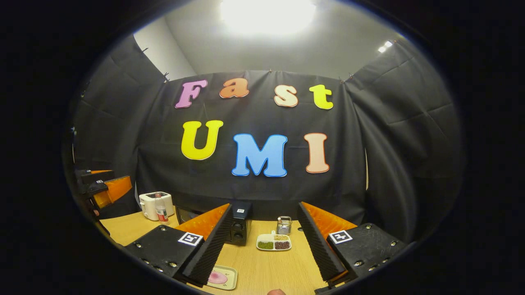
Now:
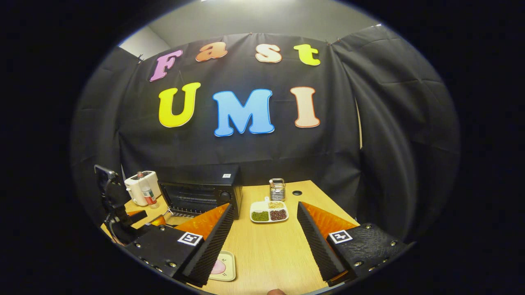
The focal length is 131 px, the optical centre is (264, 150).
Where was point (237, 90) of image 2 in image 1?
[256, 134]
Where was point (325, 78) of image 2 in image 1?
[336, 122]
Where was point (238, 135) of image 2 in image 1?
[253, 176]
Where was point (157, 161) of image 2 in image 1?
[174, 185]
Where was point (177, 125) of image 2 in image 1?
[198, 159]
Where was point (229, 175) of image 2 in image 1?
[243, 210]
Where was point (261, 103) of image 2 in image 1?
[276, 149]
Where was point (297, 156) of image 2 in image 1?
[306, 197]
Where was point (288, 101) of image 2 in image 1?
[301, 148]
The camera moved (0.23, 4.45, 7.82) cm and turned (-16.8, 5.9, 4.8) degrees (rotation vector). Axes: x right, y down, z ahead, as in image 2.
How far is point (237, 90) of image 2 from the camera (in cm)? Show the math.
Match in image 1: (256, 134)
Lens distortion: too large to triangulate
Estimated depth ≈ 63.7 cm
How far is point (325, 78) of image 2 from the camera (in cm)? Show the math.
Match in image 1: (336, 122)
Lens distortion: too large to triangulate
Estimated depth ≈ 65.4 cm
